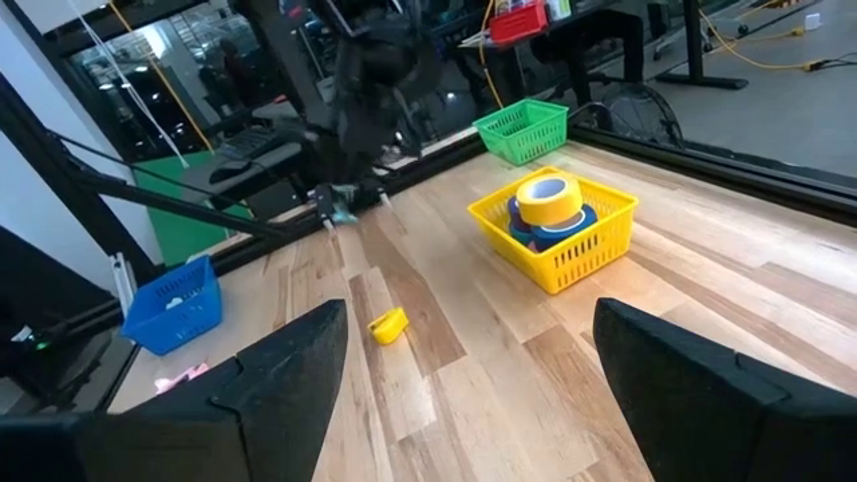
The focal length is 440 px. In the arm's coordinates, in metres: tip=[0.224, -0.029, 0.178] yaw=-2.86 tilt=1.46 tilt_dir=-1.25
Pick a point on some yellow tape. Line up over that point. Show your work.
Yellow tape: at (549, 193)
Where the gripper would land: below the picture
Offset right in the picture ≈ 0.062 m
Offset up in the picture ≈ 0.314 m
Picture right, in the arm's axes = (cos(yaw), sin(yaw)) = (cos(-2.86), sin(-2.86)) = (-0.961, -0.278)
Picture up, in the arm's axes = (-sin(yaw), cos(yaw)) = (0.278, -0.961)
Move = offset right * picture right + offset up * picture up = 0.062 * (-0.961, -0.278) + 0.314 * (0.278, -0.961) = (0.028, -0.319) m
Goal = tip + move = (0.224, -0.029) + (0.028, -0.319) = (0.252, -0.348) m
Length of the move = sqrt(0.028^2 + (-0.319)^2) = 0.320 m
Lined up before the move (within 0.02 m)? 0.320 >= 0.02, so no
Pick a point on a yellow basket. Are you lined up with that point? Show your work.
Yellow basket: at (581, 255)
Where the gripper would land: below the picture
Offset right in the picture ≈ 0.066 m
Offset up in the picture ≈ 0.250 m
Picture right, in the arm's axes = (cos(yaw), sin(yaw)) = (cos(-2.86), sin(-2.86)) = (-0.961, -0.278)
Picture up, in the arm's axes = (-sin(yaw), cos(yaw)) = (0.278, -0.961)
Move = offset right * picture right + offset up * picture up = 0.066 * (-0.961, -0.278) + 0.250 * (0.278, -0.961) = (0.006, -0.259) m
Goal = tip + move = (0.224, -0.029) + (0.006, -0.259) = (0.230, -0.288) m
Length of the move = sqrt(0.006^2 + (-0.259)^2) = 0.259 m
Lined up (within 0.02 m)? 0.259 >= 0.02, so no
